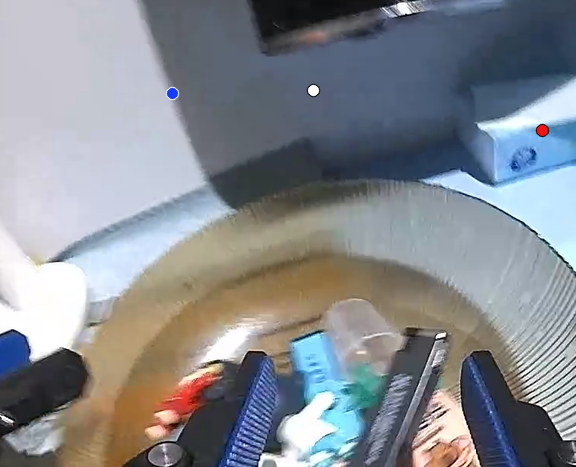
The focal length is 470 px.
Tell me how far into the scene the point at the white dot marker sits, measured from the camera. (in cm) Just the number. 38.9
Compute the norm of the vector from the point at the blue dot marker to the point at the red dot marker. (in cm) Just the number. 30.5
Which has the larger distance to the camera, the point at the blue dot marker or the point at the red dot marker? point at the blue dot marker
